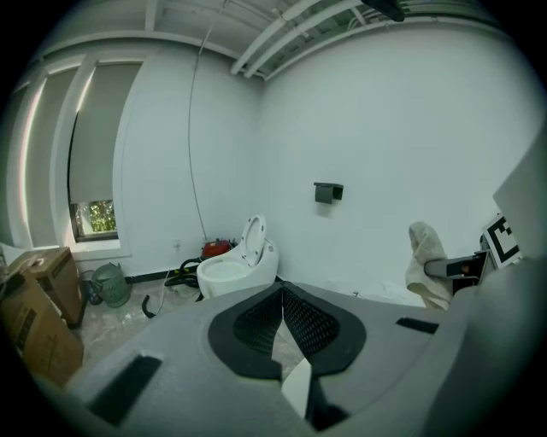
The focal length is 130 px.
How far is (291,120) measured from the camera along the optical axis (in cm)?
104.5

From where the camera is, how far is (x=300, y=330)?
79 mm

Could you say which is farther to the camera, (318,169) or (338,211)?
(318,169)

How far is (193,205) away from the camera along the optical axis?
4.057 ft

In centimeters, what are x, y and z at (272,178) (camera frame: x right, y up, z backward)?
(-5.9, 41.8, -130.4)

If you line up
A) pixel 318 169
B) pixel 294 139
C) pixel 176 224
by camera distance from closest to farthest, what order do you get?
pixel 318 169, pixel 294 139, pixel 176 224

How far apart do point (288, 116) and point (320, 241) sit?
1206mm

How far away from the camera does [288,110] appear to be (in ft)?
3.435

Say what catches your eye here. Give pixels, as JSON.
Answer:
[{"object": "cloth", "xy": [424, 262]}]

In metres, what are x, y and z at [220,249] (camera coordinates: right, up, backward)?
(-0.589, -0.315, -1.231)

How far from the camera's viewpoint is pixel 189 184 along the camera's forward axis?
45.78 inches

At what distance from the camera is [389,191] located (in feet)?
1.940

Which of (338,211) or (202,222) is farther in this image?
(202,222)

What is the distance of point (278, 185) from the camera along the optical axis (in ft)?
4.098

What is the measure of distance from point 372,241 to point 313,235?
0.436m

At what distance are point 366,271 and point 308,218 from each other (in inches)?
22.58

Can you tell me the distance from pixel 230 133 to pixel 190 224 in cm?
112.0

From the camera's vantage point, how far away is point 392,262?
23.39 inches
